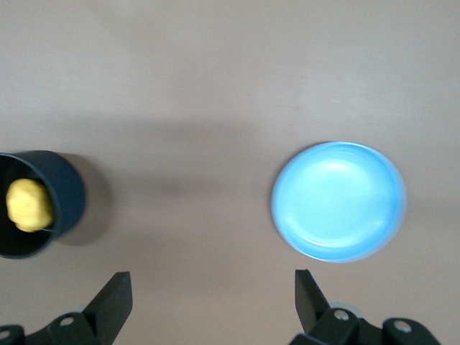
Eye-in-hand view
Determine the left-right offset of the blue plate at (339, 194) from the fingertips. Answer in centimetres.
Right: 18.7 centimetres

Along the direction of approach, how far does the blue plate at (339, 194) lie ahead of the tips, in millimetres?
283 millimetres

